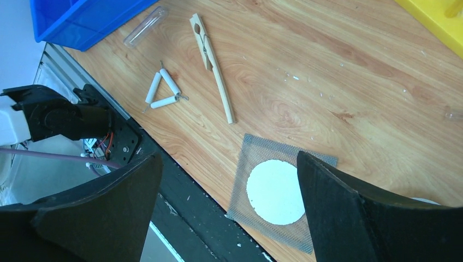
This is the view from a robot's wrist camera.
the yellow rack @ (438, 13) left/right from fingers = Right: 20 cm
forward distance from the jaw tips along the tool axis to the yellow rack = 14 cm
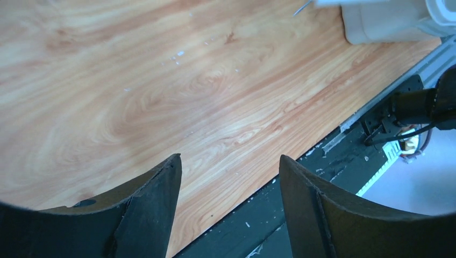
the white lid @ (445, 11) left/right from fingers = Right: 25 cm
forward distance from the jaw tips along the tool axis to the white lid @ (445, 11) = 20 cm
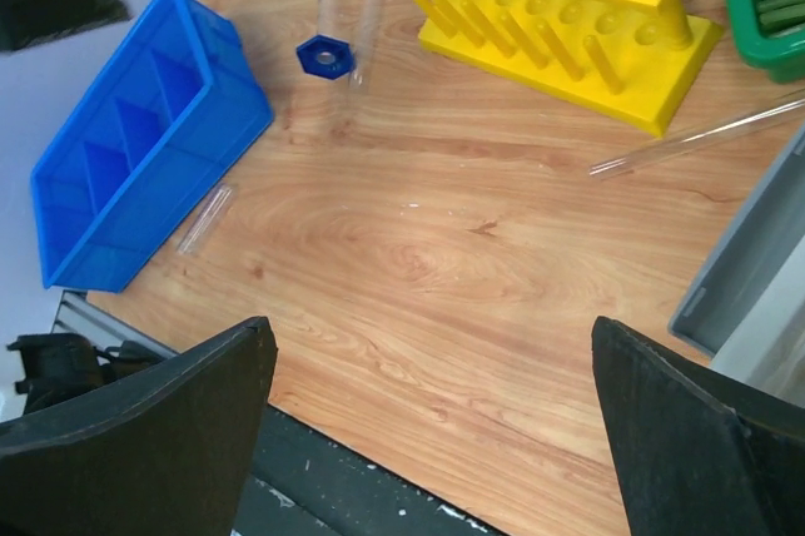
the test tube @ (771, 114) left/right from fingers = Right: 21 cm
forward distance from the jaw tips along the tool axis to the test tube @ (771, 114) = 19 cm
